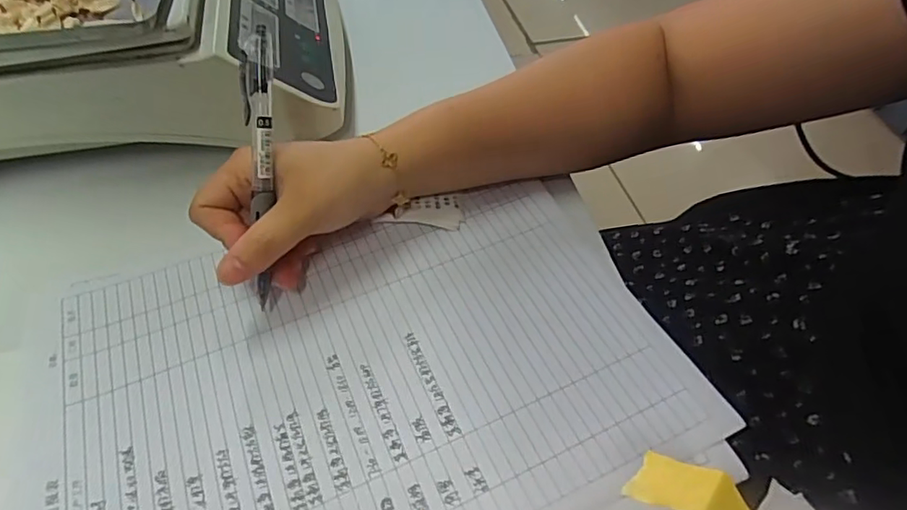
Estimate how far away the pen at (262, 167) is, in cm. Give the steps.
Edges: (255, 27), (263, 310)
Actual size across the line of sight: about 14.0 cm
Size in pixels = sqrt((263 - 255)^2 + (310 - 27)^2) = 283 px
Focal length: about 560 px
Depth = focal length * actual size / size in pixels = 560 * 14.0 / 283 = 27.7 cm
